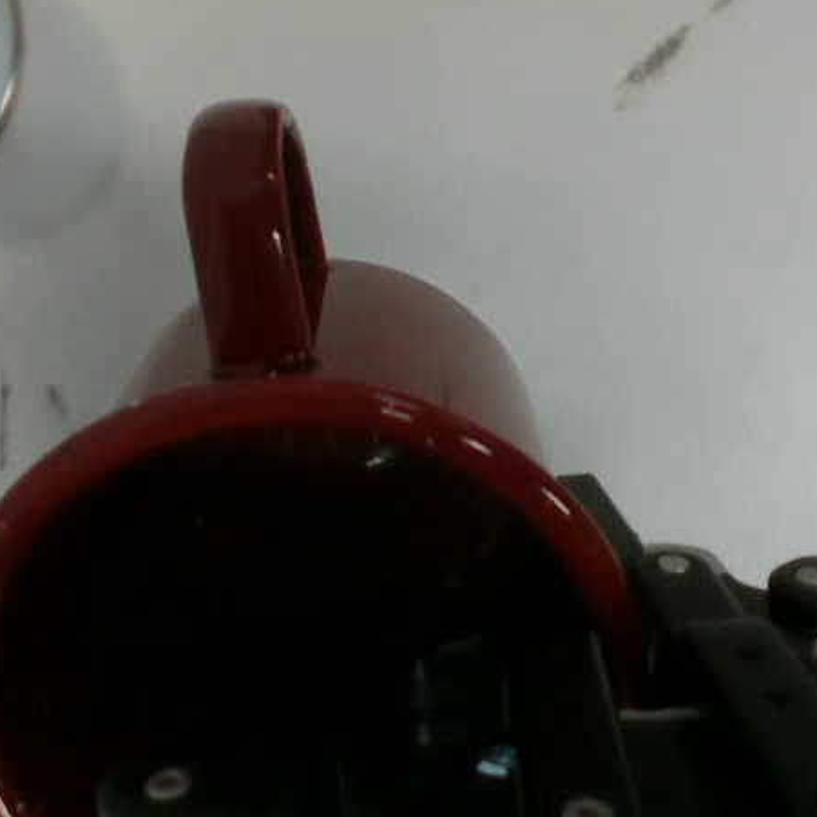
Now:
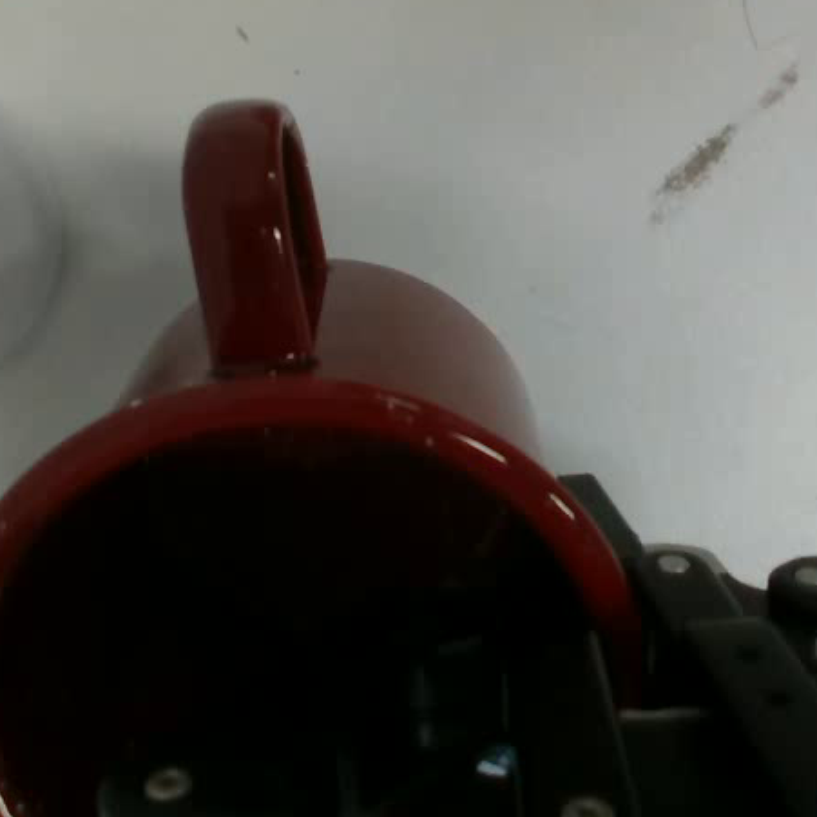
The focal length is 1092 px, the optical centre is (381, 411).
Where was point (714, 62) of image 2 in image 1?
out of view
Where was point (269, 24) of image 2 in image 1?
out of view
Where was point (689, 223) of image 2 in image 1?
[647, 112]
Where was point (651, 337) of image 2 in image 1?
[612, 211]
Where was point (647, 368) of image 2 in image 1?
[608, 238]
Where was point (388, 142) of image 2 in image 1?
[392, 38]
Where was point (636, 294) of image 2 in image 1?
[600, 173]
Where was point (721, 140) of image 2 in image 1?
[677, 39]
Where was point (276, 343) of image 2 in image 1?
moved
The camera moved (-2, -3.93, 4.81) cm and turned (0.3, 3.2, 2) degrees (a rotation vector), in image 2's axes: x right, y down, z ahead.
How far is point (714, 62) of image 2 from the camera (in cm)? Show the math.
Match in image 1: out of view, so can't triangulate
Depth by eye ≈ 26.2 cm
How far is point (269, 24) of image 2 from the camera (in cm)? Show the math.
Match in image 1: out of view, so can't triangulate
Depth by eye ≈ 26.7 cm
